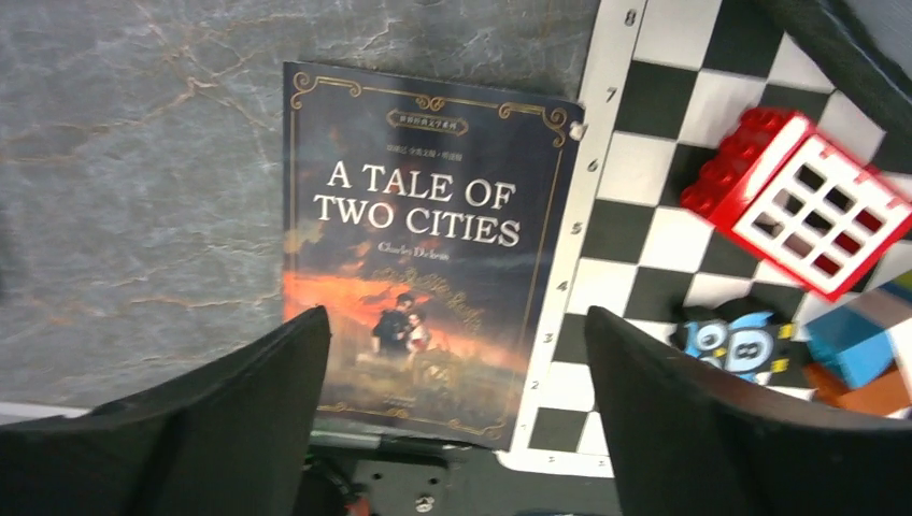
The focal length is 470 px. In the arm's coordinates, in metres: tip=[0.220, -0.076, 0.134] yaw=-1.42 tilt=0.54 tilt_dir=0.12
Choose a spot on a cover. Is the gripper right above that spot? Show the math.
Cover: pixel (428, 161)
Spot straight below the gripper: (456, 228)
Error right in the picture: about -0.013 m
Error up in the picture: about 0.035 m
Picture right, in the arm's axes = (cos(yaw), sin(yaw)) = (cos(-1.42), sin(-1.42)) = (0.150, -0.989)
Picture up, in the arm's axes = (-sin(yaw), cos(yaw)) = (0.989, 0.150)
Move = error right * picture right + error up * picture up = -0.013 * (0.150, -0.989) + 0.035 * (0.989, 0.150) = (0.033, 0.018) m
Goal = tip + move = (0.220, -0.076) + (0.033, 0.018) = (0.253, -0.058) m
Length of the move = sqrt(0.033^2 + 0.018^2) = 0.038 m
Lined up (within 0.02 m)? 0.038 >= 0.02, so no
